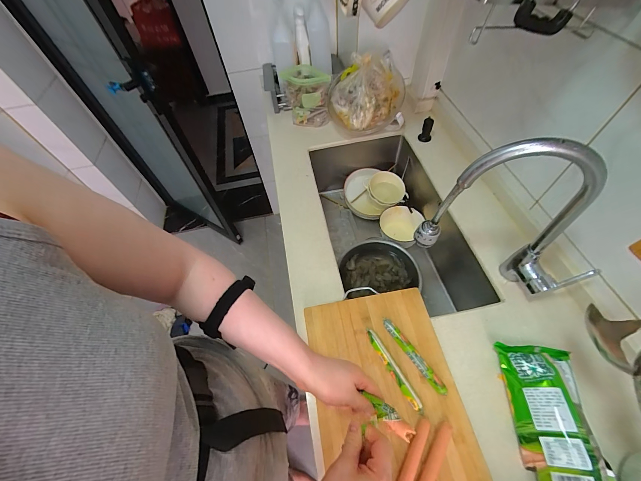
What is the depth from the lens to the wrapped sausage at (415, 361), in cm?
51.2
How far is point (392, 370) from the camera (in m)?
0.493
